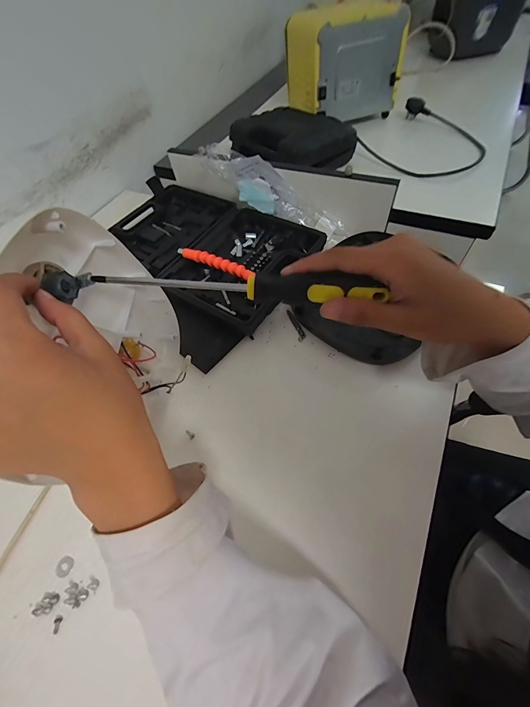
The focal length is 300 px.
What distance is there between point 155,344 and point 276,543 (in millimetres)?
248

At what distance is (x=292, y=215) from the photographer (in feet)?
1.52

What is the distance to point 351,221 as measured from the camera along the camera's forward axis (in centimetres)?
48.5

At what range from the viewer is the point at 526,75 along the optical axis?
1224 millimetres

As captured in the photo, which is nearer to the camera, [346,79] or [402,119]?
[346,79]

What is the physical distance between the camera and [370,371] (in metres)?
0.36

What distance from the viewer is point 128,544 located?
15.5 centimetres

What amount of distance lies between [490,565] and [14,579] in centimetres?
50.9

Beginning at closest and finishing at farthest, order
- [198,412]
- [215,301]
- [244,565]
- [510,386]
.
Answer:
[244,565], [510,386], [198,412], [215,301]

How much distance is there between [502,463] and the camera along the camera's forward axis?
53.9 centimetres

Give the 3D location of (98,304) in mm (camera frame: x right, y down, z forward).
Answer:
(-150, -44, 267)

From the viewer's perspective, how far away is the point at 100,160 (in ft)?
1.90

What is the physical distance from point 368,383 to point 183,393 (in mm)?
222

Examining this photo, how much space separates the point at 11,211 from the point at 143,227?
0.665 feet

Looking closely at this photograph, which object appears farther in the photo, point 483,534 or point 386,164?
point 386,164

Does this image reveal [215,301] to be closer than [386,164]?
Yes

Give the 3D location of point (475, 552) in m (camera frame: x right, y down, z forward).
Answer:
(0.264, 0.250, 0.372)

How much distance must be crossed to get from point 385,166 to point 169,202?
42.4 centimetres

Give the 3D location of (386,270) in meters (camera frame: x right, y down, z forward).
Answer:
(0.077, -0.052, 0.188)

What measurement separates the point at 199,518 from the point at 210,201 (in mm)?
516

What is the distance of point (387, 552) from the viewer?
0.27 meters

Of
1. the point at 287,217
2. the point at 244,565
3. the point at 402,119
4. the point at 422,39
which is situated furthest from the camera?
the point at 422,39

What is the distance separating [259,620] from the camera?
17.8 centimetres
